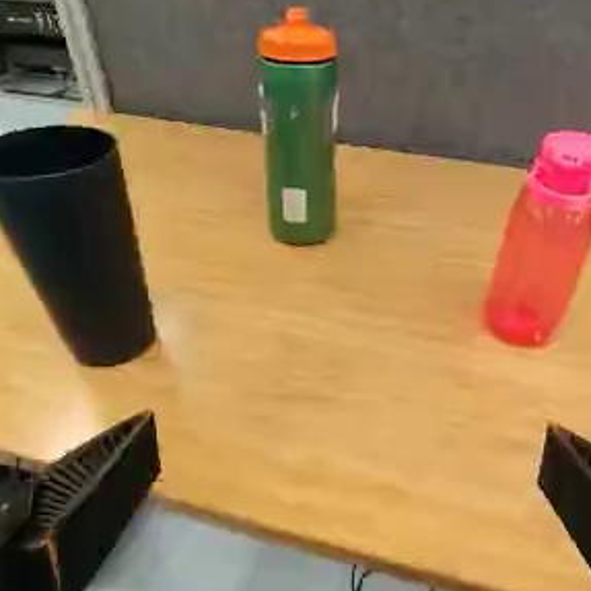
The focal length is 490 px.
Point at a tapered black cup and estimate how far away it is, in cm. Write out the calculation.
Position in the image: (87, 262)
Opposite edges: (29, 128), (142, 353)
Size in the image = sqrt((142 - 29)^2 + (353 - 128)^2) = 252 px
True size ≈ 18.4 cm
Depth = focal length * true size / size in the image = 490 * 18.4 / 252 = 35.8 cm
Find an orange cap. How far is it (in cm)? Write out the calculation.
Position in the image: (299, 38)
Opposite edges: (258, 35), (334, 35)
Size in the image = 334 - 258 = 76 px
True size ≈ 6.7 cm
Depth = focal length * true size / size in the image = 490 * 6.7 / 76 = 43.2 cm
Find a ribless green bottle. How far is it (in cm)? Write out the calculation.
Position in the image: (299, 157)
Opposite edges: (296, 9), (296, 244)
Size in the image = 244 - 9 = 235 px
True size ≈ 21.8 cm
Depth = focal length * true size / size in the image = 490 * 21.8 / 235 = 45.5 cm
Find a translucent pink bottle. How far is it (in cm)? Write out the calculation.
Position in the image: (540, 262)
Opposite edges: (514, 345), (580, 133)
Size in the image = sqrt((580 - 514)^2 + (345 - 133)^2) = 222 px
True size ≈ 17.8 cm
Depth = focal length * true size / size in the image = 490 * 17.8 / 222 = 39.3 cm
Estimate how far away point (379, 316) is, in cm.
46.7
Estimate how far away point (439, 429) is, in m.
0.372
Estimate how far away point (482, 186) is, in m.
0.675
